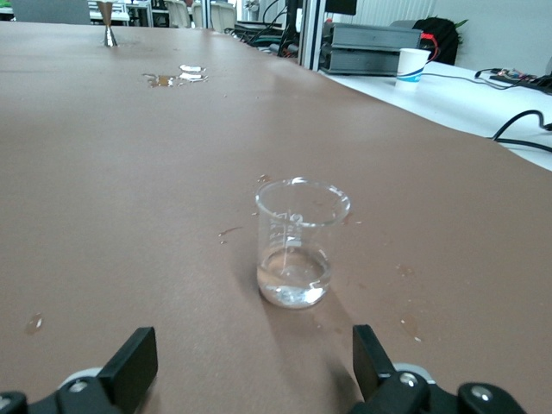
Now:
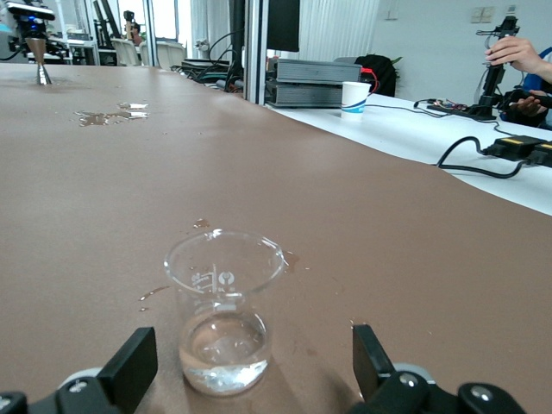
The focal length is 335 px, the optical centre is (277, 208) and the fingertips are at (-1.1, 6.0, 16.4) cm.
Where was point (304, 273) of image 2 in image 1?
[356, 226]
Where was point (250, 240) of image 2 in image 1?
[320, 188]
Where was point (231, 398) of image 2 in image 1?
[297, 310]
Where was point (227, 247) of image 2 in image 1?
[300, 192]
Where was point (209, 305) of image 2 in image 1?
[280, 240]
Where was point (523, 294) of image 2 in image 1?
out of view
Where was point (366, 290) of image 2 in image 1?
[412, 244]
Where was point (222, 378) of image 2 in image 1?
[290, 294]
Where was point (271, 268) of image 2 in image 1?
[336, 211]
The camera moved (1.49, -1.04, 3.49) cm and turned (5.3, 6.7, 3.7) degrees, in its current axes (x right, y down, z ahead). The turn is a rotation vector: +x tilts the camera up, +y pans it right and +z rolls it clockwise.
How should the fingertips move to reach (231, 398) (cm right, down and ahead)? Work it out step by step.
Same point in image 1: (297, 310)
Lens distortion: small
Without the rotation = (297, 310) rotated by (-5.3, -6.7, -3.7) degrees = (266, 345)
Disparity in y = 345 − 398 = -53 px
Pixels from centre = 345 − 208 = 137 px
Depth = (focal length × move down − pixels from centre × move ahead) / disparity = (335 × (-1.04) − 137 × 3.49) / (-53) = (-348.4 − 478.13) / (-53) = -826.53 / (-53) = 15.6 cm
Right of the camera = (x − centre x) × depth / focal length = (231 − 277) × 15.6 / 335 = -2.1 cm
Down from the camera = (y − centre y) × depth / focal length = (398 − 208) × 15.6 / 335 = 8.8 cm
Offset = (right, down, depth) − fingertips = (-2.1, 8.8, 15.6) − (-1.1, 6.0, 16.4) = (-1.0, 2.8, -0.8) cm
Between the fingers? no
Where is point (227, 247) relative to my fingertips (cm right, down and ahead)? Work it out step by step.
Same point in image 1: (300, 192)
Lens distortion: small
Without the rotation = (300, 192) rotated by (-5.3, -6.7, -3.7) degrees = (261, 223)
Disparity in x = 261 − 227 = 34 px
Pixels from centre = 261 − 277 = -16 px
Depth = (focal length × move right − pixels from centre × move ahead) / disparity = (335 × 1.49 − (-16) × 3.49) / 34 = (499.15 − (-55.84)) / 34 = 554.99 / 34 = 16.3 cm
Right of the camera = (x − centre x) × depth / focal length = (227 − 277) × 16.3 / 335 = -2.4 cm
Down from the camera = (y − centre y) × depth / focal length = (247 − 208) × 16.3 / 335 = 1.9 cm
Offset = (right, down, depth) − fingertips = (-2.4, 1.9, 16.3) − (-1.1, 6.0, 16.4) = (-1.3, -4.1, -0.1) cm
Between the fingers? no
